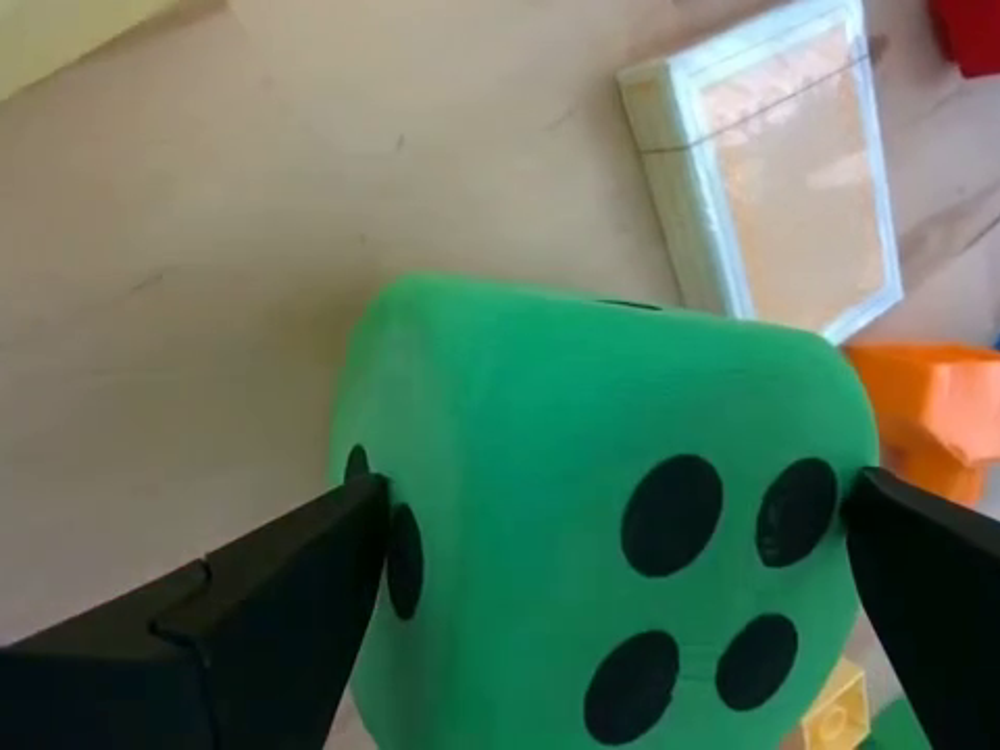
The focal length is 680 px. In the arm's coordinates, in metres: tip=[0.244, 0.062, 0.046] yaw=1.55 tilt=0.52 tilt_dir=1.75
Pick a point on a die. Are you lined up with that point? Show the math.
Die: pixel (607, 519)
Spot straight below the gripper: (613, 499)
Offset right in the picture ≈ -0.015 m
Offset up in the picture ≈ 0.009 m, after correcting for the viewing angle (in raw pixels, the point is below the landing spot)
Picture right, in the arm's axes = (cos(yaw), sin(yaw)) = (cos(1.55), sin(1.55)) = (0.021, 1.000)
Picture up, in the arm's axes = (-sin(yaw), cos(yaw)) = (-1.000, 0.021)
Move = offset right × picture right + offset up × picture up = -0.015 × (0.021, 1.000) + 0.009 × (-1.000, 0.021) = (-0.009, -0.015) m
Goal = tip + move = (0.244, 0.062) + (-0.009, -0.015) = (0.235, 0.047) m
Length of the move = √((-0.009)² + (-0.015)²) = 0.017 m
Lined up (within 0.02 m)? 0.017 < 0.02, so yes
